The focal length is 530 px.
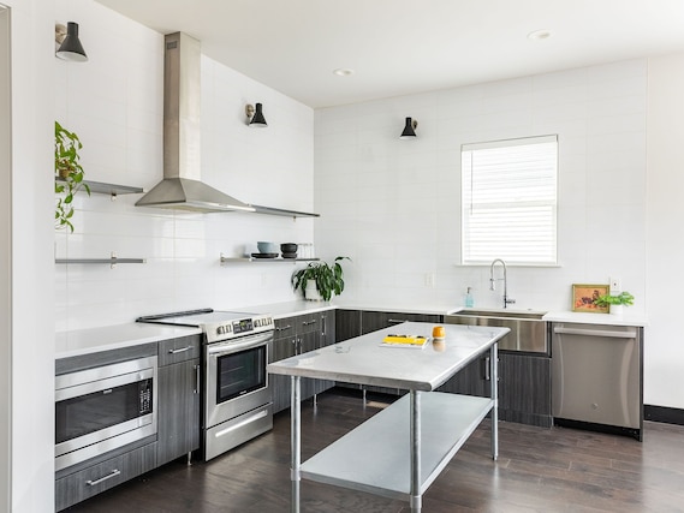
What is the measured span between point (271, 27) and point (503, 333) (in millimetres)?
2717

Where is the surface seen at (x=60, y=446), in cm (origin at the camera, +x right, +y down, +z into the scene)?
(-142, 96, 265)

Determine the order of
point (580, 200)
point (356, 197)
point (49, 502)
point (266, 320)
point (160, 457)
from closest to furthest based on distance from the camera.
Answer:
point (49, 502) < point (160, 457) < point (266, 320) < point (580, 200) < point (356, 197)

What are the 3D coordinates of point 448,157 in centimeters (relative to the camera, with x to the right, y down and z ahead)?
(106, -98, 527)

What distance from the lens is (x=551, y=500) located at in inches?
117

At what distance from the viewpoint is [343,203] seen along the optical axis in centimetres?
583

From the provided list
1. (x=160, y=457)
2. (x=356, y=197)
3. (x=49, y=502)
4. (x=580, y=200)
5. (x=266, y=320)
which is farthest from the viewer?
(x=356, y=197)

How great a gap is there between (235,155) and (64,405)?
2.71m

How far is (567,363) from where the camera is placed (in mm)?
4234

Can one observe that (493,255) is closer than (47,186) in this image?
No

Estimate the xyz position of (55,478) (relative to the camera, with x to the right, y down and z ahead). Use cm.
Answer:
(-143, 111, 262)

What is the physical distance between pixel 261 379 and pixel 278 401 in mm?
446

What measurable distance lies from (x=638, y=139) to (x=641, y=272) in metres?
1.12

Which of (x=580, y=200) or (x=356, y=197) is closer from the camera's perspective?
(x=580, y=200)

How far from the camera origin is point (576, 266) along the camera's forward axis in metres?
4.72

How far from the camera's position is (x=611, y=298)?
14.6 feet

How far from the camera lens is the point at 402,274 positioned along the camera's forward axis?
5514 mm

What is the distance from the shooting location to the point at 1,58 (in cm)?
239

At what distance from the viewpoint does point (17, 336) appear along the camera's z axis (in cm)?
239

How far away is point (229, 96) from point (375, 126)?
1664mm

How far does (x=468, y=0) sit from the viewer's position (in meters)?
3.46

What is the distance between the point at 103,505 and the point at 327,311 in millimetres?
2612

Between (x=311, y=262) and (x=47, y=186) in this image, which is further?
(x=311, y=262)
